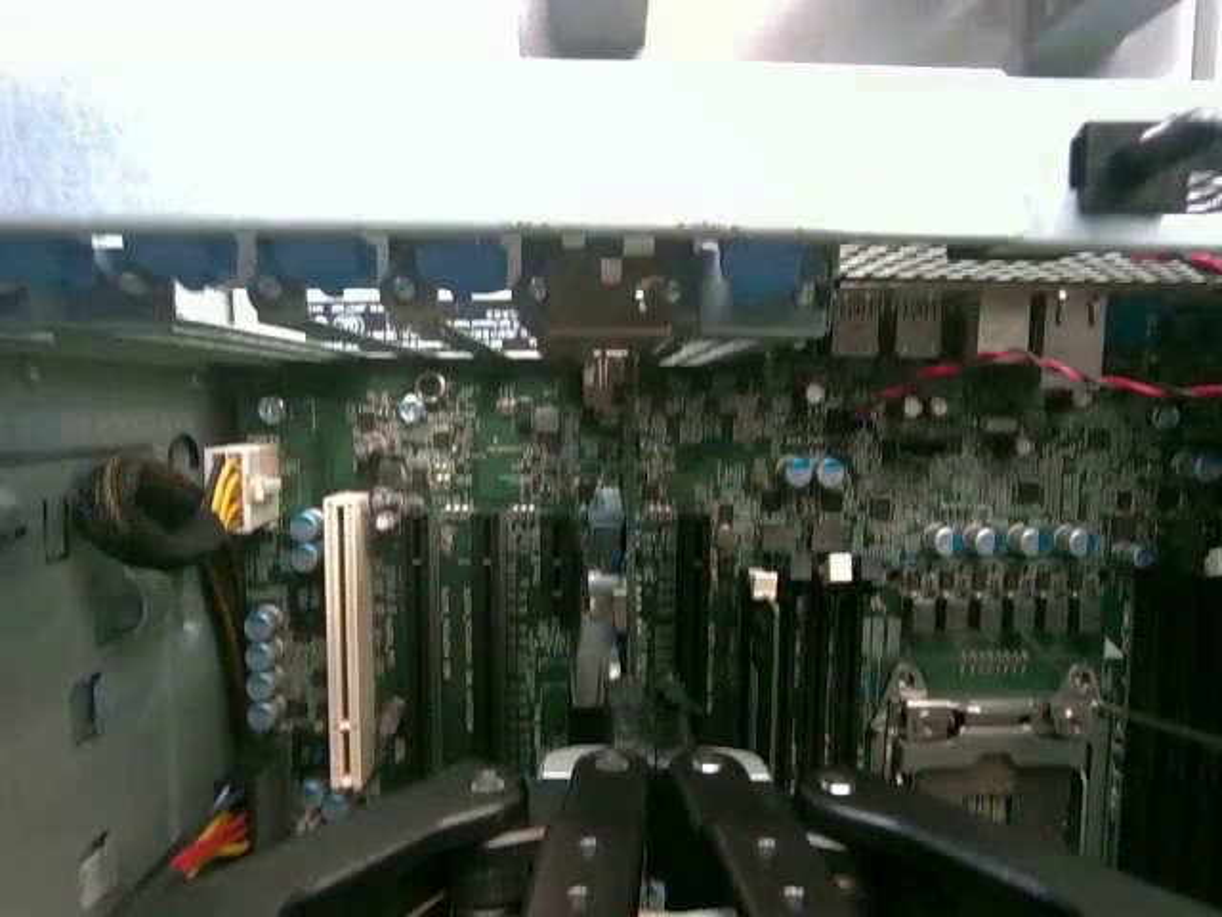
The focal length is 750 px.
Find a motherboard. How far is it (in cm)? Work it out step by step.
Pixel: (871, 535)
Edges: (248, 543), (1133, 579)
Apparent span = sqrt((1133 - 248)^2 + (579 - 543)^2) = 886 px
Actual span ≈ 27.3 cm
Distance = focal length * actual span / apparent span = 750 * 27.3 / 886 = 23.1 cm
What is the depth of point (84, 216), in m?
0.074
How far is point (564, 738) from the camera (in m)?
0.232
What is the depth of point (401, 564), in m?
0.225
